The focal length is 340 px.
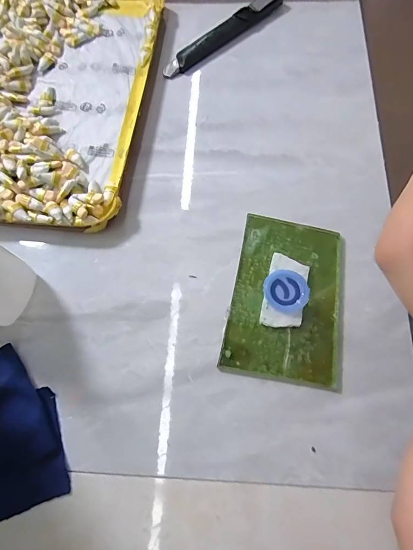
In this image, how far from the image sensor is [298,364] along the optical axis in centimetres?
20.3

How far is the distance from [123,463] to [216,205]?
173 mm

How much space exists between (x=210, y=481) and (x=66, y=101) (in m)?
0.294

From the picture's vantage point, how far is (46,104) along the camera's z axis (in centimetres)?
27.3

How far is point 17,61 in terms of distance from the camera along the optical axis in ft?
0.919

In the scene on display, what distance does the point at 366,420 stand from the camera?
0.196 meters

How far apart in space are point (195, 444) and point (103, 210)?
160mm

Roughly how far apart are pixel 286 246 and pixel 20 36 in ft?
0.942

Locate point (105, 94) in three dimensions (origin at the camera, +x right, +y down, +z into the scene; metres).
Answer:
(-0.082, -0.147, 0.278)

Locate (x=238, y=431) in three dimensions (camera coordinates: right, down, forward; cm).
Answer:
(1.8, 8.9, 19.6)

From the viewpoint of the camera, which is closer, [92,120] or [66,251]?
[66,251]

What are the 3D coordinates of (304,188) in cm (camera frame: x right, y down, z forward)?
(7.2, -6.4, 25.0)

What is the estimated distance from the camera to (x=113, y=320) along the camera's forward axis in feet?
0.719

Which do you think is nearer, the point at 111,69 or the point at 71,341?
the point at 71,341

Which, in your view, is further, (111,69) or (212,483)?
(111,69)

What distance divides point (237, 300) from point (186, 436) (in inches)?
3.34

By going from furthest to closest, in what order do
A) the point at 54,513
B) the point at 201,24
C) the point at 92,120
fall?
the point at 201,24 > the point at 92,120 > the point at 54,513

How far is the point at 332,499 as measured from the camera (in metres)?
0.184

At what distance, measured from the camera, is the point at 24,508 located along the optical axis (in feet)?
0.601

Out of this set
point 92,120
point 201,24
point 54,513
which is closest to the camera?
point 54,513

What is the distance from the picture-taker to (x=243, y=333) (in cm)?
21.1

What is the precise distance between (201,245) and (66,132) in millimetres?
144

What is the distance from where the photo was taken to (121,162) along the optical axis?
0.256 meters
